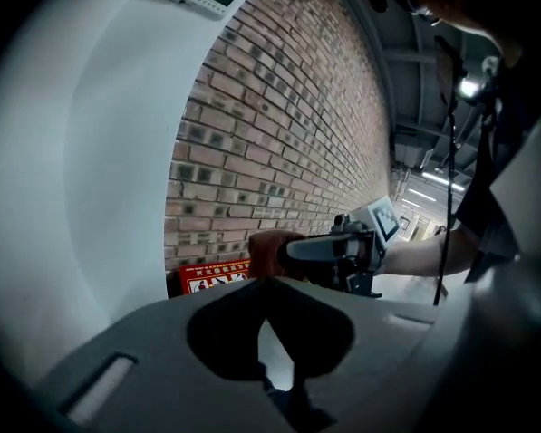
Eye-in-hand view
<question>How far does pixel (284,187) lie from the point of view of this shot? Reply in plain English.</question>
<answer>In this image, the depth of pixel (284,187) is roughly 68.3 centimetres.</answer>
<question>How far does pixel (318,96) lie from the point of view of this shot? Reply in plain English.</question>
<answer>In this image, the depth of pixel (318,96) is roughly 55.4 centimetres.</answer>
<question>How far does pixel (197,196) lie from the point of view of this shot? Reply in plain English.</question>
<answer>In this image, the depth of pixel (197,196) is roughly 42.4 centimetres.</answer>
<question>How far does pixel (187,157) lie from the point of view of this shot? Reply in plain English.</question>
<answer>In this image, the depth of pixel (187,157) is roughly 35.1 centimetres.</answer>
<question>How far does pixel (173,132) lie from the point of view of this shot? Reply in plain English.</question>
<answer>In this image, the depth of pixel (173,132) is roughly 18.6 centimetres.</answer>
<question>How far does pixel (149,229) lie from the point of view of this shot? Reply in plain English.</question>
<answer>In this image, the depth of pixel (149,229) is roughly 22.0 centimetres.</answer>
